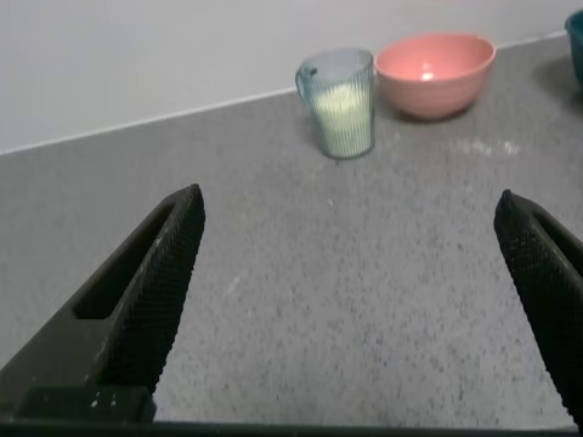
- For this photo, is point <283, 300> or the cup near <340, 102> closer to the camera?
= point <283, 300>
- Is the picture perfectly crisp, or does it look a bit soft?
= A bit soft
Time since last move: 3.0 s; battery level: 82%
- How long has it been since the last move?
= It has been 3.0 seconds since the last move.
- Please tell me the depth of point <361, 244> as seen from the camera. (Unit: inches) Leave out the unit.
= 14.9
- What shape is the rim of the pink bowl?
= The rim of the pink bowl is round.
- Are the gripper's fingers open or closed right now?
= Open
